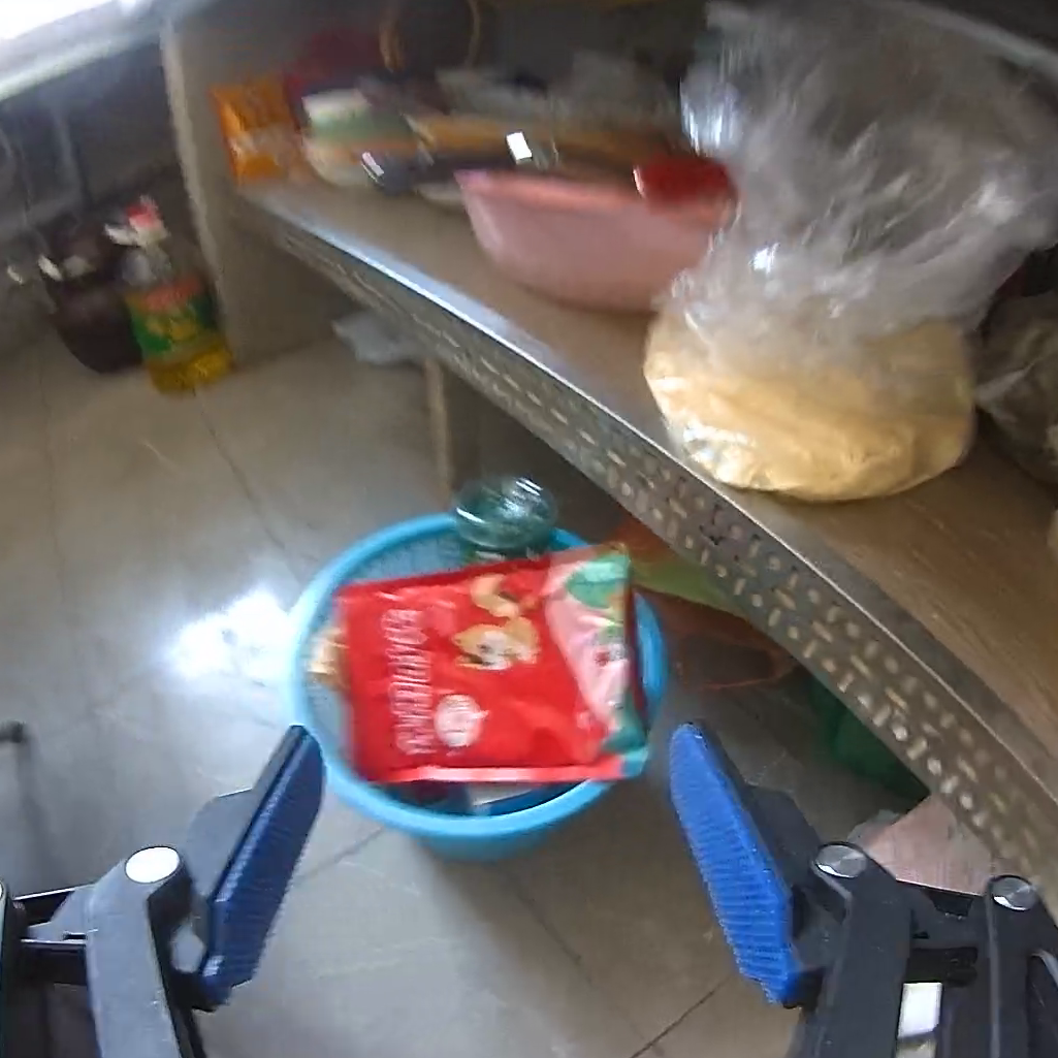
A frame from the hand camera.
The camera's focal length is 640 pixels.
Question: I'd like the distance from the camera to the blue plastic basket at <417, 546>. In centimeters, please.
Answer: Depth: 48.3 cm.

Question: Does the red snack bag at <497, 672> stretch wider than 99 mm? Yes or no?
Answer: yes

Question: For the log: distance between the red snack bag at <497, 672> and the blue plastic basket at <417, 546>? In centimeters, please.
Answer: Around 14.2 cm.

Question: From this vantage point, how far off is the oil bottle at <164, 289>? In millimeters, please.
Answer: Looks like 856 mm.

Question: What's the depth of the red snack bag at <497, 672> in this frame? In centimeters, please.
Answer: Roughly 38.3 cm.

